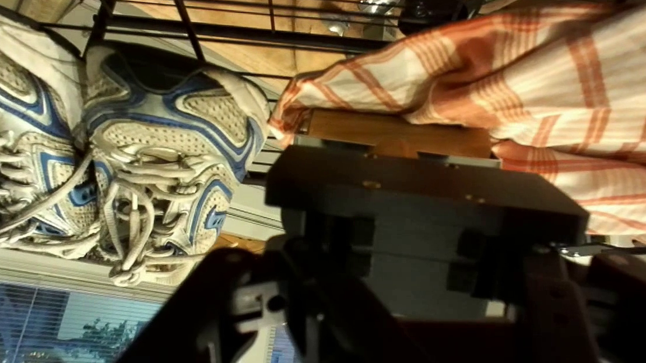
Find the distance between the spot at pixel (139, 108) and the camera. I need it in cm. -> Roughly 19.4cm from the viewpoint.
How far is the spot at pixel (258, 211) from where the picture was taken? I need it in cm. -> 196.8cm from the camera.
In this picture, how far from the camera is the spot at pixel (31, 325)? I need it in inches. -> I'd say 71.3in.
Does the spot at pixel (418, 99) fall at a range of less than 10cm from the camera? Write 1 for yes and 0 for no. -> 0
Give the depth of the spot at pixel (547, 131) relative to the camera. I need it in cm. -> Roughly 27.0cm.
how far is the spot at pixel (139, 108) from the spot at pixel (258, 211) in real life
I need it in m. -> I'd say 1.795m.
